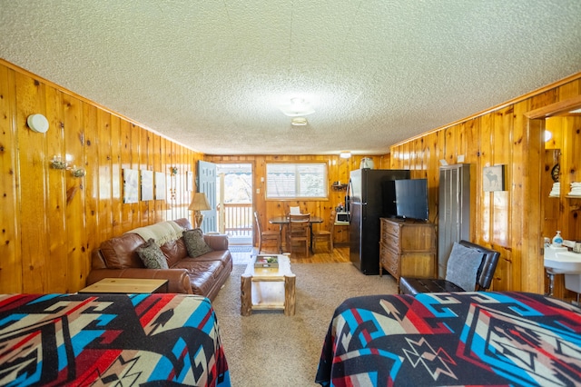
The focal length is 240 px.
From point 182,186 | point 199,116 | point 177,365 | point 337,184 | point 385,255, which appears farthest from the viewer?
point 337,184

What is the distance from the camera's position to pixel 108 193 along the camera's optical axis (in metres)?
2.69

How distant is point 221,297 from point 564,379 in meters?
3.00

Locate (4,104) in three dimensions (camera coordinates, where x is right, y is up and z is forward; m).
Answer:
(-2.01, 0.63, 1.70)

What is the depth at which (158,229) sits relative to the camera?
3.20 meters

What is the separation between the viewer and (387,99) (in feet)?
7.67

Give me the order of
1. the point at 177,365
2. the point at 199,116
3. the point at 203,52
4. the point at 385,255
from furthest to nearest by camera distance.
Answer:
the point at 385,255 → the point at 199,116 → the point at 203,52 → the point at 177,365

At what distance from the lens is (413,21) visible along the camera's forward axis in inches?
48.7

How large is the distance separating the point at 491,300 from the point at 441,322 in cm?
51

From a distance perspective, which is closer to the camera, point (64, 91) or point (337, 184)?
point (64, 91)

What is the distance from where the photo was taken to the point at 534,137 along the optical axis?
2.21 m

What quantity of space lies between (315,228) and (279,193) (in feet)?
4.14

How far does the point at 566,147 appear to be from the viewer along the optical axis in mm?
2676

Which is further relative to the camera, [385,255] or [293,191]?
[293,191]

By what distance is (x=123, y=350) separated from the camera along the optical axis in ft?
3.29

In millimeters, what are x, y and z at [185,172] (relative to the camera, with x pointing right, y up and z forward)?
(-2082, 424, 4828)

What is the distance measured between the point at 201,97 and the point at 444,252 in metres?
3.43

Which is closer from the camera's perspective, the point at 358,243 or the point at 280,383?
the point at 280,383

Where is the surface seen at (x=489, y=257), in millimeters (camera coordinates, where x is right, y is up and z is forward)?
(1834, -589, 2238)

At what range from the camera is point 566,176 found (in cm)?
267

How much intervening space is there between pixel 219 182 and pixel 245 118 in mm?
4589

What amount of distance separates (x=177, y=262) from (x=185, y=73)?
7.95 feet

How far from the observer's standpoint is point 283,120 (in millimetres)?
3057
